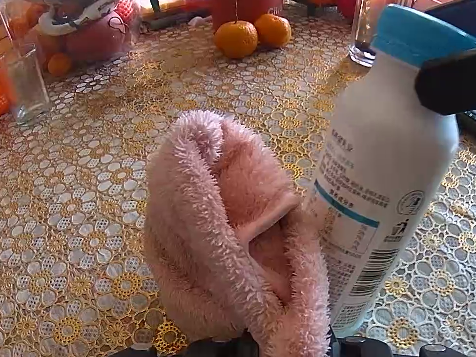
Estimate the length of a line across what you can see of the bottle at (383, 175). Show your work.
True size: about 4.4 cm
Edges: (324, 145), (431, 199)
Apparent size = sqrt((431 - 324)^2 + (199 - 145)^2) = 120 px
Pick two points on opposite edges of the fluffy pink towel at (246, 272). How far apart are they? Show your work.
True size: about 5.9 cm
Edges: (160, 295), (321, 253)
Apparent size = sqrt((321 - 160)^2 + (295 - 253)^2) = 166 px
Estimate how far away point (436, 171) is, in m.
0.118
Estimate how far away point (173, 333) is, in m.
0.194
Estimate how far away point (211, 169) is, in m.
0.116
